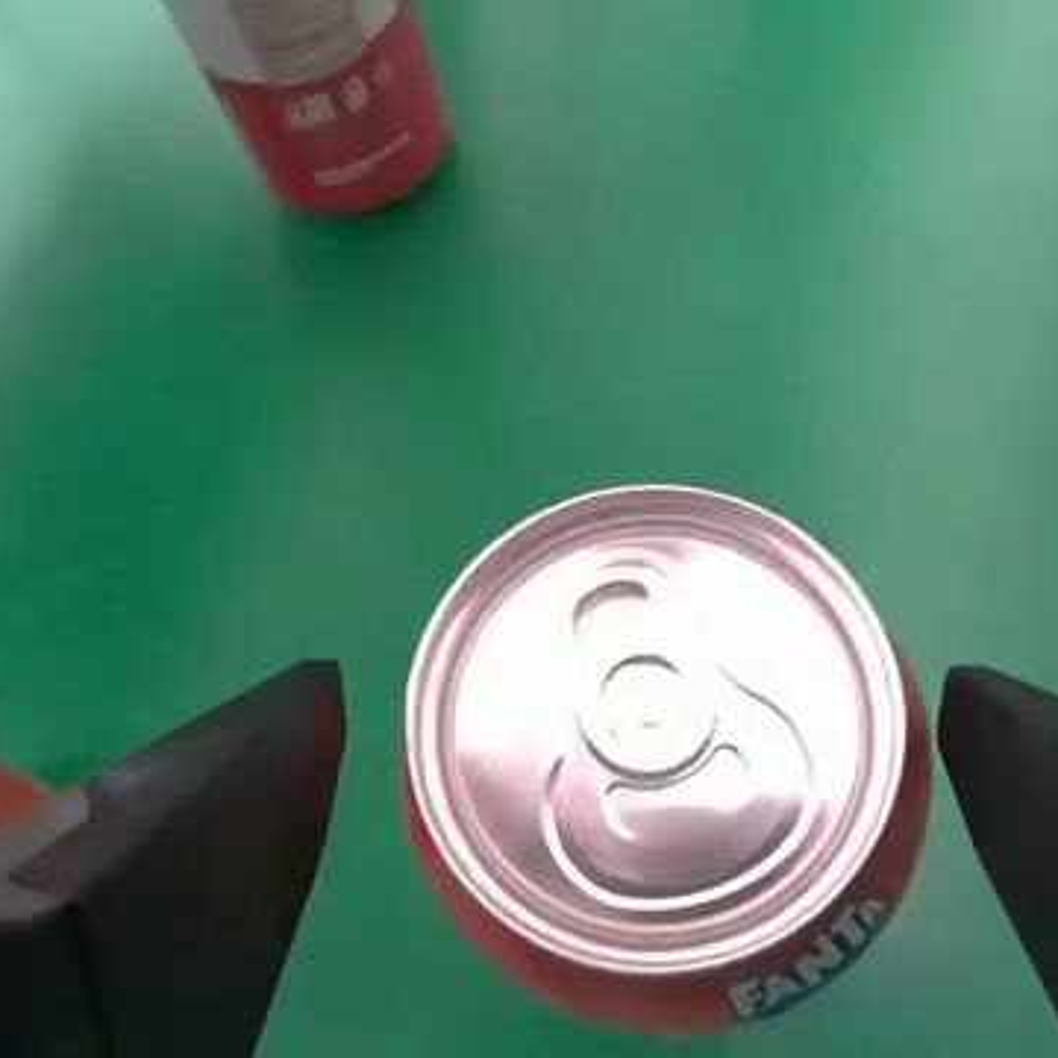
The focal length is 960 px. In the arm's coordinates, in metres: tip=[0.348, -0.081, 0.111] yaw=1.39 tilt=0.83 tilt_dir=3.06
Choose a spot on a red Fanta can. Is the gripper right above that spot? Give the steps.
Red Fanta can: pixel (659, 753)
Going straight down, the gripper lands at: (646, 703)
Offset right in the picture ≈ 0.001 m
Offset up in the picture ≈ -0.008 m
Picture right, in the arm's axes = (cos(yaw), sin(yaw)) = (cos(1.39), sin(1.39)) = (0.180, 0.984)
Picture up, in the arm's axes = (-sin(yaw), cos(yaw)) = (-0.984, 0.180)
Move = offset right · picture right + offset up · picture up = 0.001 · (0.180, 0.984) + (-0.008) · (-0.984, 0.180) = (0.008, 0.000) m
Target = tip + move = (0.348, -0.081) + (0.008, 0.000) = (0.356, -0.081) m
Length of the move = √(0.008² + 0.000²) = 0.008 m
Lined up (within 0.02 m)? 0.008 < 0.02, so yes
